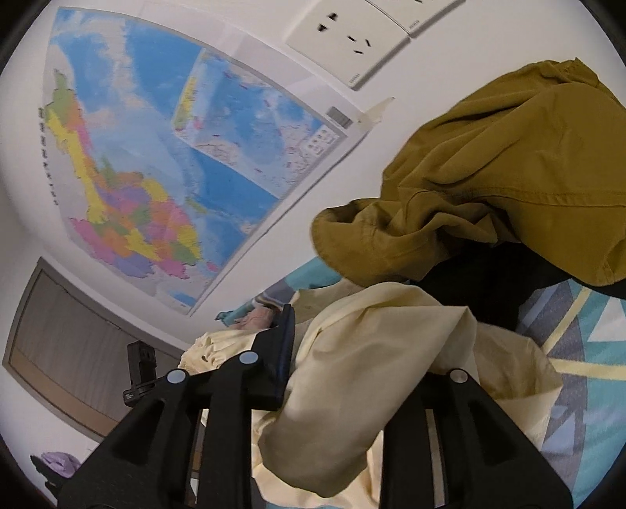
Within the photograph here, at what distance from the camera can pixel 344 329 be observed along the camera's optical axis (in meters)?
0.078

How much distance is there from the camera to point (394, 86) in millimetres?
184

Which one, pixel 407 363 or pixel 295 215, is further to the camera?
pixel 295 215

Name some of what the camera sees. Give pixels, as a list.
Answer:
- olive garment (489, 176)

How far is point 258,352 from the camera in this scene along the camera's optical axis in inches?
3.40

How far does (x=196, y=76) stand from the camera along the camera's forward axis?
18.4cm

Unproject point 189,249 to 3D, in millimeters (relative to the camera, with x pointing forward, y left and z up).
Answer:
(488, 281, 22)

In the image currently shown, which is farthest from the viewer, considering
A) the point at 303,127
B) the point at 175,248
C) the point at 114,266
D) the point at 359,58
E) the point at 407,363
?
the point at 114,266

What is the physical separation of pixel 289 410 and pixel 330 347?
0.99 inches

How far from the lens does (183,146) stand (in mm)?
268

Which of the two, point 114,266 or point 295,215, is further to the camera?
point 114,266

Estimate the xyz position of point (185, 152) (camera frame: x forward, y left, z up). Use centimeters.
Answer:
(27.7, 18.2, 15.0)

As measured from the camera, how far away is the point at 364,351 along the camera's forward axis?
0.226ft

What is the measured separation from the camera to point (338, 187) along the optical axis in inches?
12.72

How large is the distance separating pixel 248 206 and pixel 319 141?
6.47 inches

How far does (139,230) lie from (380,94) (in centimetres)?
53.9

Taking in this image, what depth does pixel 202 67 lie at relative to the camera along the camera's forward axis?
0.576 feet

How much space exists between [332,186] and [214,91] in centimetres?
20.2
